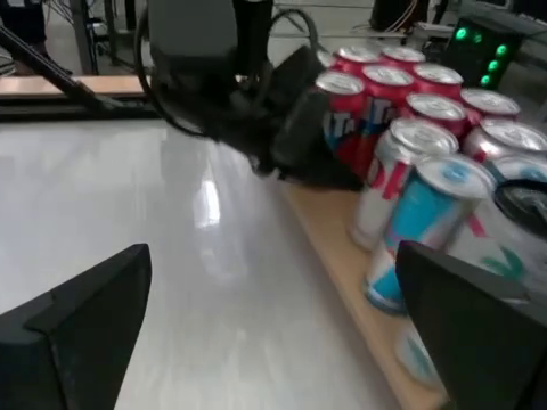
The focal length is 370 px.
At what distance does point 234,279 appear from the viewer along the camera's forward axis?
1.267 feet

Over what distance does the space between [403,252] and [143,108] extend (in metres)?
0.59

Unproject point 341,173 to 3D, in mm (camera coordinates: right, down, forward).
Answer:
(61, -29, 347)

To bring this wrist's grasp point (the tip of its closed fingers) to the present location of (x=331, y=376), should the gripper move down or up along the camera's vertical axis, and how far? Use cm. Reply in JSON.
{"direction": "down", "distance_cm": 12.9}

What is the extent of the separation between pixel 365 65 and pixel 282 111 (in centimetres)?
17.2

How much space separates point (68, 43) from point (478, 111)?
282.9 cm

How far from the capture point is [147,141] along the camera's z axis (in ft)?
1.86

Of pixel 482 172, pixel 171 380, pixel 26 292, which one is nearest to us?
pixel 482 172

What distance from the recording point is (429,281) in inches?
3.86

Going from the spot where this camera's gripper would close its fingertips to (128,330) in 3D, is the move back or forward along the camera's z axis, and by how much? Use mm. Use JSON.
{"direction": "back", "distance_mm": 25}

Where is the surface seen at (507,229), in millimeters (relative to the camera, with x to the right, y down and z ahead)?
(115, 12, 193)

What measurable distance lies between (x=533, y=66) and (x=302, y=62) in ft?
12.35

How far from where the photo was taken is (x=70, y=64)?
239.4 centimetres

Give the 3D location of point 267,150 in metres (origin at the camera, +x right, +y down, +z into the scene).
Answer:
(-0.006, -0.048, 0.326)

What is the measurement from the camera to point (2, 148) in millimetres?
506

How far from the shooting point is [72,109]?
0.58 m

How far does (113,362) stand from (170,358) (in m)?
0.26

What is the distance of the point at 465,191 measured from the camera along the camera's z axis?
0.24 m

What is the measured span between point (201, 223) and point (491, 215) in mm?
315

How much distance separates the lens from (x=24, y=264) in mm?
361

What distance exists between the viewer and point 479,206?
0.21 m

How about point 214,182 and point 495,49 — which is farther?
point 495,49

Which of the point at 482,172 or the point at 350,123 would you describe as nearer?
the point at 482,172

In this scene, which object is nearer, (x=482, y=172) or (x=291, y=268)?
(x=482, y=172)

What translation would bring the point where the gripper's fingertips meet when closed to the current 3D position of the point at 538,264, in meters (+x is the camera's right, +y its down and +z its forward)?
(0.127, 0.010, 0.080)

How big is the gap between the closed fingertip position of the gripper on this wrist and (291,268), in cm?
30.3

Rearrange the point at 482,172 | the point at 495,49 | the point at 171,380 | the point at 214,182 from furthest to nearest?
the point at 495,49 → the point at 214,182 → the point at 171,380 → the point at 482,172
